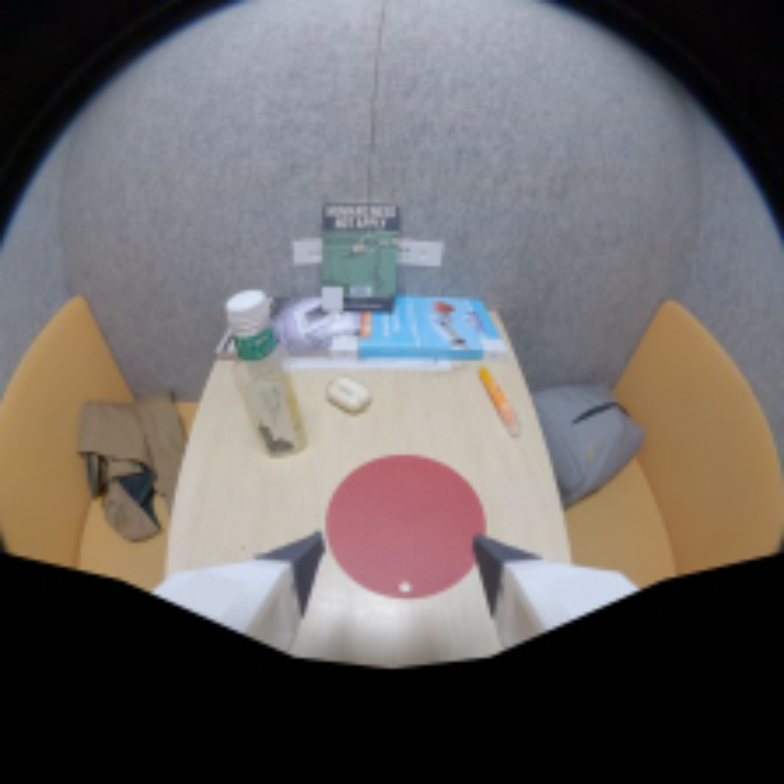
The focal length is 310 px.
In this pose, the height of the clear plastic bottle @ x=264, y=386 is 20 cm.
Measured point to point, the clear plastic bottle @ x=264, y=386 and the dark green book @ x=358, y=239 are 35 cm apart.
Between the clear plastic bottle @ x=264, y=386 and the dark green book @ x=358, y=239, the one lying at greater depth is the dark green book.
